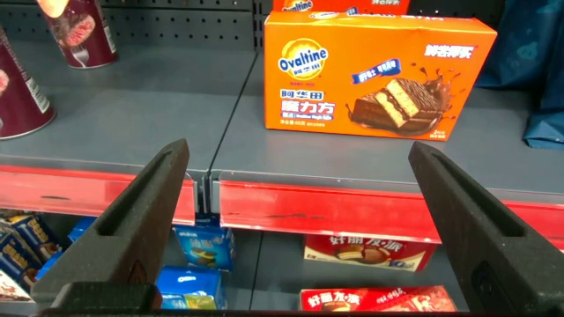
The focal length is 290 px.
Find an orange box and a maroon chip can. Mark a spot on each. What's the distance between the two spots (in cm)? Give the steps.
Orange box: pixel (371, 75), depth ≈ 24.3 cm
Maroon chip can: pixel (77, 22), depth ≈ 37.0 cm
Gap across the image ≈ 35.7 cm
Depth gap = 37.0 - 24.3 = 12.7 cm
Straight-line distance = √(gap across the image² + depth gap²) = √(35.7² + 12.7²) = 37.9 cm
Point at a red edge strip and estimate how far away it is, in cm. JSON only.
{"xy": [275, 207], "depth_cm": 24.2}
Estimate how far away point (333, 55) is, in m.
0.237
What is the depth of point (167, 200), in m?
0.099
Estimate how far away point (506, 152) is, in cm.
26.0
